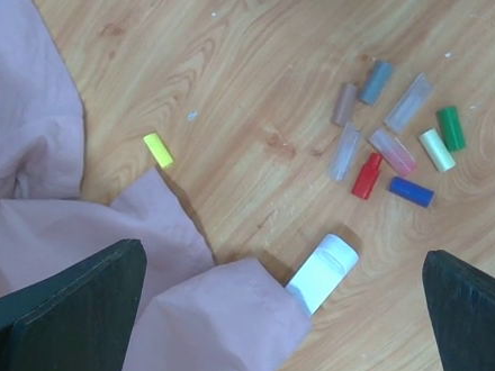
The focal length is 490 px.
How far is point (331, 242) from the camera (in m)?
0.353
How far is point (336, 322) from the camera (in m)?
0.385
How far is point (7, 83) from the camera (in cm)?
45.6
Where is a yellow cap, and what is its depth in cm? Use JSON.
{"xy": [156, 146], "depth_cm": 41.1}
